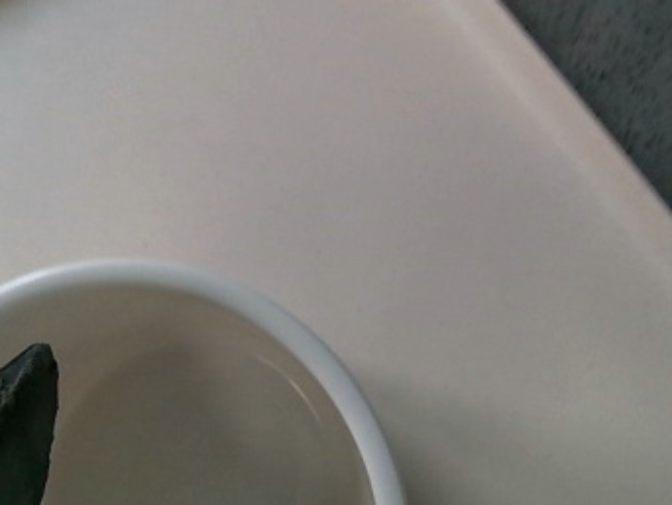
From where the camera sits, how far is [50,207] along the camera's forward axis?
22.4 centimetres

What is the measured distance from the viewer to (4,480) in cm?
8.6

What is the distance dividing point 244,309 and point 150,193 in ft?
0.33

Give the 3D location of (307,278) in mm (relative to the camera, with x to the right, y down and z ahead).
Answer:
(-8, 7, 223)

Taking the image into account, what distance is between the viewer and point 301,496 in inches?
8.29

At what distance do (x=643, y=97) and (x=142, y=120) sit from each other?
15.2 centimetres

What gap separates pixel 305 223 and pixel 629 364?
98 mm

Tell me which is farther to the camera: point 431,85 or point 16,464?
point 431,85

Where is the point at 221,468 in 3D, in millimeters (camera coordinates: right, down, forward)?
(-31, 57, 211)

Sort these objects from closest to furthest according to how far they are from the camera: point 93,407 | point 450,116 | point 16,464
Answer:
point 16,464 → point 93,407 → point 450,116

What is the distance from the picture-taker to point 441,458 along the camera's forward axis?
0.21 meters

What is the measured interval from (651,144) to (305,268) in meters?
0.11

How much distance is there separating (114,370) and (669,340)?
15.3 cm

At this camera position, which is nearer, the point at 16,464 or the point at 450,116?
the point at 16,464

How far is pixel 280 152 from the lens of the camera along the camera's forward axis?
0.23 m

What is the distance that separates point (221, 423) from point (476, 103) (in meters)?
0.12

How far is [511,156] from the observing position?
0.759 ft

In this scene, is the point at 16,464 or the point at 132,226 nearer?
the point at 16,464

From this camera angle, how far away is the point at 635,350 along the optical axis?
221mm

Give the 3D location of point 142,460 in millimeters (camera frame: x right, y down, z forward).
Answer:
(-51, 55, 210)

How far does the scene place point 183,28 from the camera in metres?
0.24

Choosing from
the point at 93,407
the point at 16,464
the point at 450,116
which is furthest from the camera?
the point at 450,116

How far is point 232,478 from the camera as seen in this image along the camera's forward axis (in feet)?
0.69
